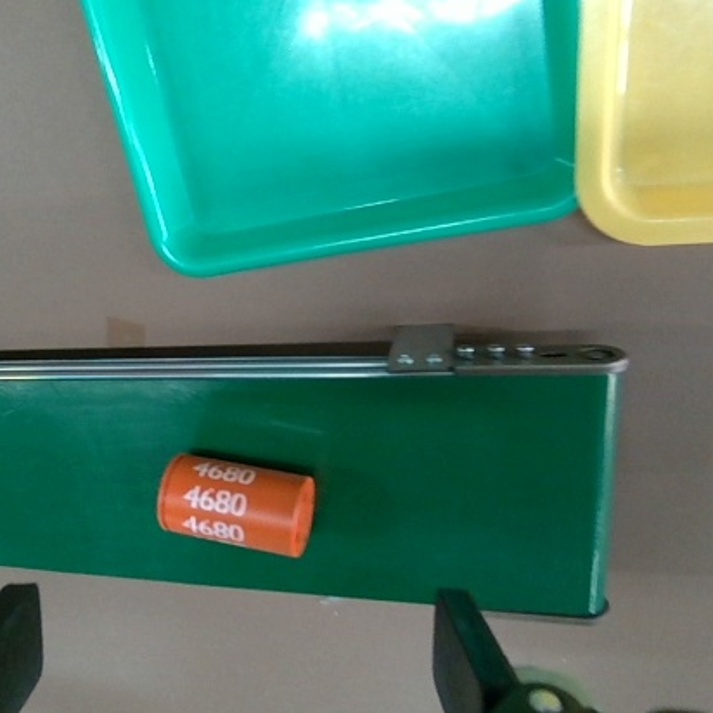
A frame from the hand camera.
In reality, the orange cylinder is 1.7 inches wide.
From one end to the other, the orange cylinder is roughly 3.6 inches.
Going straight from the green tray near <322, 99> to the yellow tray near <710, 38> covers 7.4 inches.
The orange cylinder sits 14.7 inches from the camera.
